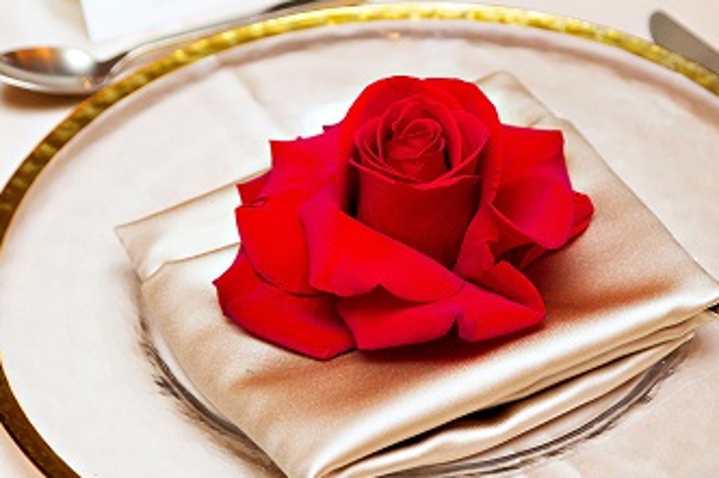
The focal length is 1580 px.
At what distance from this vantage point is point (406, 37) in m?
0.84

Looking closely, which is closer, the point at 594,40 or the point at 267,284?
the point at 267,284

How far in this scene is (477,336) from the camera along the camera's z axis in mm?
621

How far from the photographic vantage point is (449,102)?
64cm

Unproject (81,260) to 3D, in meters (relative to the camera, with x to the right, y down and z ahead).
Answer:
(-0.13, 0.01, 0.73)

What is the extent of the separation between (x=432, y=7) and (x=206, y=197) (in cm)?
18

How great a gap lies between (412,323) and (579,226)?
0.10 metres

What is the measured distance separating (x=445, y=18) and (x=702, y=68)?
0.46 feet

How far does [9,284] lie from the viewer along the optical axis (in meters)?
0.71

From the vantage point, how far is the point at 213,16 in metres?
0.94

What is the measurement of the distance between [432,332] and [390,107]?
0.09 m

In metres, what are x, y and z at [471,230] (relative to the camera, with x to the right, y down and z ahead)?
(0.04, 0.00, 0.62)

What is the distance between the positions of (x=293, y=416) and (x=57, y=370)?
0.38 ft

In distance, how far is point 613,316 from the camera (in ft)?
2.10

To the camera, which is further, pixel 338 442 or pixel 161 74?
pixel 161 74

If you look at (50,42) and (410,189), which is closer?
(410,189)

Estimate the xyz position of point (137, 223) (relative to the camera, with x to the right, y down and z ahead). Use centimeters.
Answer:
(-10, -1, 72)

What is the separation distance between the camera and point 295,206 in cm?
66

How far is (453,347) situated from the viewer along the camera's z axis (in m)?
0.64

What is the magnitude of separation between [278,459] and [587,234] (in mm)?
174

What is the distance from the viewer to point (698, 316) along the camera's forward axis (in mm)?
647
